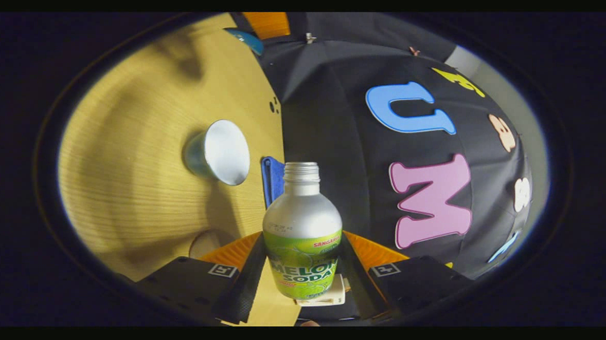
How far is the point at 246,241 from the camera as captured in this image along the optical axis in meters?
0.112

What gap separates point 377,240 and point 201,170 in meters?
0.486

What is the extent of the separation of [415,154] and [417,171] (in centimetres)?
6.0

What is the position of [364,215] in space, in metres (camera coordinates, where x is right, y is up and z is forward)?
(0.186, -0.152, 0.419)

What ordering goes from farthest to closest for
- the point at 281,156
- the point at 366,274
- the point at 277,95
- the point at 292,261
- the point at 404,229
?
the point at 277,95, the point at 281,156, the point at 404,229, the point at 292,261, the point at 366,274

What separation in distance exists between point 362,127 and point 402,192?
26.8cm

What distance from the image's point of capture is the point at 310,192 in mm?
118

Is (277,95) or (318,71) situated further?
(277,95)

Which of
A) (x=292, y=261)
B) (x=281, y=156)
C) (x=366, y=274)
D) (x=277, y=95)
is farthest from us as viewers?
(x=277, y=95)

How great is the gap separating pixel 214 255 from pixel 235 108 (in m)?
0.259

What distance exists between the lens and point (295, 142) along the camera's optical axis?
55.4 cm

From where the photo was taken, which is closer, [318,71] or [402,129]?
[402,129]

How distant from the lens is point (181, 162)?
0.116 metres

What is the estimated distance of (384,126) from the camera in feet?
1.447

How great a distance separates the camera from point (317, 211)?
0.356 feet

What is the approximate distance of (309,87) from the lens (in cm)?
58.1

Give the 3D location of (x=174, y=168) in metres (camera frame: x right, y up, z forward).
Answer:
(-0.120, 0.005, 0.105)

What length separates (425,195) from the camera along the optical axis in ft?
1.176

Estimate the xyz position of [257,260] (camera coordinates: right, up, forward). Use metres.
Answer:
(-0.034, -0.077, 0.094)

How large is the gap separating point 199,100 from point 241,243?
192 mm

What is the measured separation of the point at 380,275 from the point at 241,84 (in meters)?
0.381

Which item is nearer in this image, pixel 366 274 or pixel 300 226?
pixel 366 274

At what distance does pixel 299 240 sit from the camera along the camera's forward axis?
0.097 m
